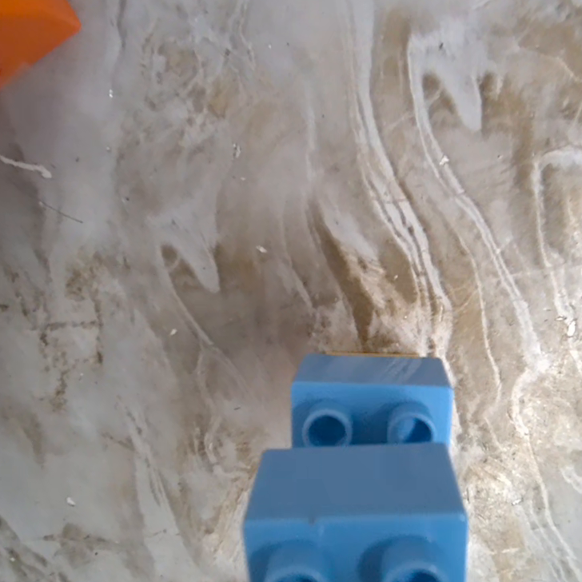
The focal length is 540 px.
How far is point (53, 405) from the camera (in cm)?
19.0
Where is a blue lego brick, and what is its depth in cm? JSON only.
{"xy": [365, 399], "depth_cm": 10.2}
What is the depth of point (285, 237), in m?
0.171
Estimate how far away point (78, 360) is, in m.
0.185
